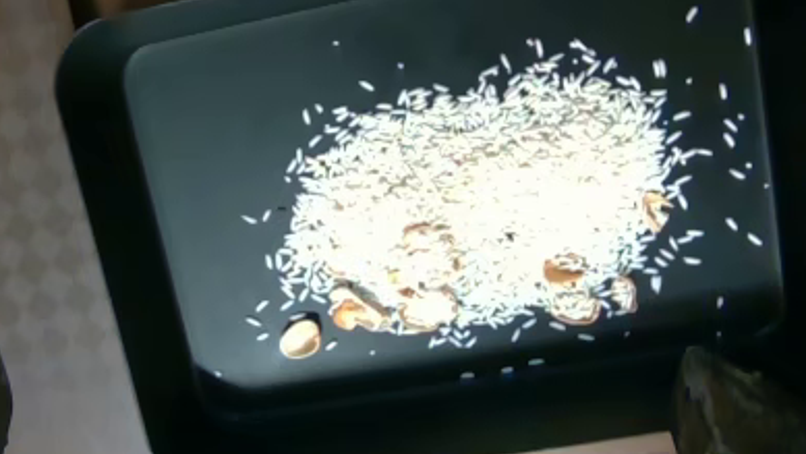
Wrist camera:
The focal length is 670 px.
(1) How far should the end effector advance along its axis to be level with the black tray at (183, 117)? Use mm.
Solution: Roughly 186 mm
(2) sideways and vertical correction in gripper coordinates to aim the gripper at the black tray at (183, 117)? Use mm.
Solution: Left: 62 mm, down: 28 mm
